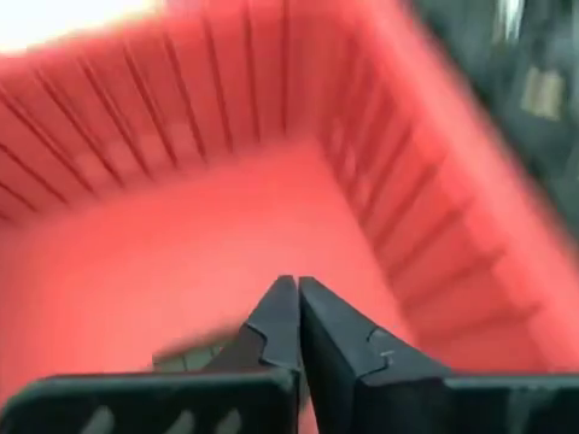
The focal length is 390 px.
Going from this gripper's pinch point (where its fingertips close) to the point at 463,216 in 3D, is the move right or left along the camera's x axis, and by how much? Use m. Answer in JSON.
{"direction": "right", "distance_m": 0.100}

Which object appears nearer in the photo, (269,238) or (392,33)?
(392,33)

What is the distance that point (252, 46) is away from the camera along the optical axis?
31.0 cm

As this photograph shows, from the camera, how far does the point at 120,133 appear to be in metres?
0.337

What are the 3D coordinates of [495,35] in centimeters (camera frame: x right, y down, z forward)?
(24.4, -21.7, 48.3)

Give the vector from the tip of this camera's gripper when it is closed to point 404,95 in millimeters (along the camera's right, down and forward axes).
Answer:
(72, -99, 149)

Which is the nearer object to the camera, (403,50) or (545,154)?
(403,50)

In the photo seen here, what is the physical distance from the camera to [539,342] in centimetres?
21.1

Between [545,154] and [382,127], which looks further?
[545,154]

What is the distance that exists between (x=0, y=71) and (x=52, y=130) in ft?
0.204

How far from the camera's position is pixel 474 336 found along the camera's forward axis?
26.7 cm

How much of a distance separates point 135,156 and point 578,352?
35.9 cm

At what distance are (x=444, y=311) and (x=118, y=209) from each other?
334mm

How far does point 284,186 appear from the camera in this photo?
43.3cm

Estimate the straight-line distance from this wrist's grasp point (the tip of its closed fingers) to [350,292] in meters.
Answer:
0.289

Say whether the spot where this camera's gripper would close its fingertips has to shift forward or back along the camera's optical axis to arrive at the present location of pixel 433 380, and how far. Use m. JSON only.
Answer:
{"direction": "back", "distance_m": 0.070}

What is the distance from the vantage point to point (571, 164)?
40.8 centimetres

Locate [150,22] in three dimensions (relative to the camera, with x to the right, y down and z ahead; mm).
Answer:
(-97, -135, 264)

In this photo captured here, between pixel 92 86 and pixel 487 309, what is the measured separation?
0.311 m

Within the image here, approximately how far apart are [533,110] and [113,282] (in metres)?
0.482

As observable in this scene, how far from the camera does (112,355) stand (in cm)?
36.2

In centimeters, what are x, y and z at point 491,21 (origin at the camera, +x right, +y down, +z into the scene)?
(24.7, -24.1, 49.6)

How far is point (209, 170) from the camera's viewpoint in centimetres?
43.3

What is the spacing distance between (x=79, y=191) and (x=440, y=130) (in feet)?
1.113

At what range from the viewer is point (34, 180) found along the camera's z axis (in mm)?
345
